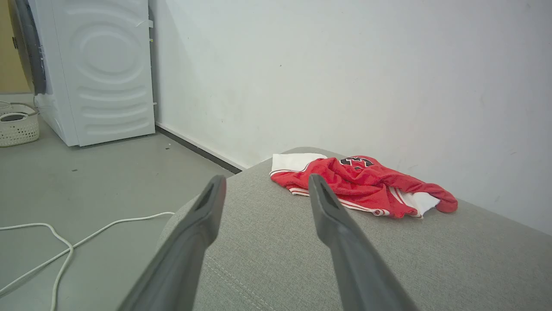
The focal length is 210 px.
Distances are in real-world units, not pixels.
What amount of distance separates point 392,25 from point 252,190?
2.050 feet

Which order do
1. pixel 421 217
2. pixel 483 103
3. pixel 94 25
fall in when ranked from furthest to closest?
pixel 94 25, pixel 483 103, pixel 421 217

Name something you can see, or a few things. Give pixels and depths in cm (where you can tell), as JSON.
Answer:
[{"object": "white washing machine", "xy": [103, 73], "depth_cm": 113.2}, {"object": "pale laundry basket", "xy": [19, 130]}]

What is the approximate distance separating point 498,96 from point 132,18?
163.5cm

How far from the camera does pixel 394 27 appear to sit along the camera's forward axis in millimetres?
597

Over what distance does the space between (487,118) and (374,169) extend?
0.387 meters

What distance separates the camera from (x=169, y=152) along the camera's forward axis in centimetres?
135.3

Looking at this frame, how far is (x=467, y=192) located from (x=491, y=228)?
0.303 meters

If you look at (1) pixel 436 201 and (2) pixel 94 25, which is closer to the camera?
(1) pixel 436 201

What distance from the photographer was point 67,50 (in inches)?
38.40

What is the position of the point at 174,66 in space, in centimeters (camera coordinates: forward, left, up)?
(126.8, 62.4, 59.9)

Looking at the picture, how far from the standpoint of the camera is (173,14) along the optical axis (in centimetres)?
113.6

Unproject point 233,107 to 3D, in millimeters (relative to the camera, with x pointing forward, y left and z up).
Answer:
(1081, 222, 294)

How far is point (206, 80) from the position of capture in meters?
1.134

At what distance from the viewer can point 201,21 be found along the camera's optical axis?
1030mm

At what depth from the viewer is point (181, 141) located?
4.811 ft

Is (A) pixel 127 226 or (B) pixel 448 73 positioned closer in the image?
(B) pixel 448 73

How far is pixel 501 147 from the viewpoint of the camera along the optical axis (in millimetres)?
534
